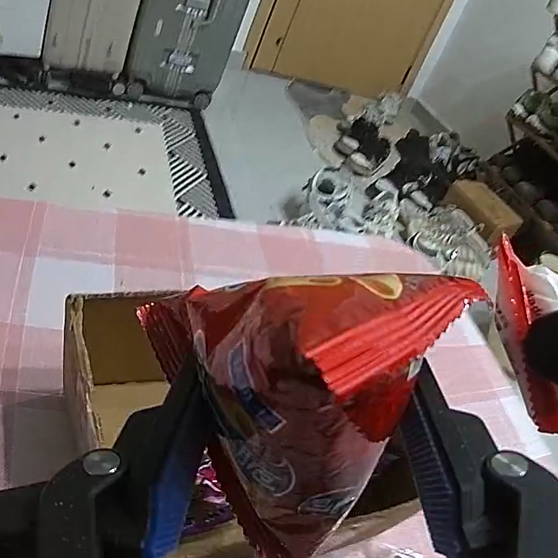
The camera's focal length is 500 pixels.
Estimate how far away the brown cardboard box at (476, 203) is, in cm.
168.2
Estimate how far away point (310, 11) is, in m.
2.136
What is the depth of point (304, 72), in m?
2.357
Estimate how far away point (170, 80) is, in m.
1.627
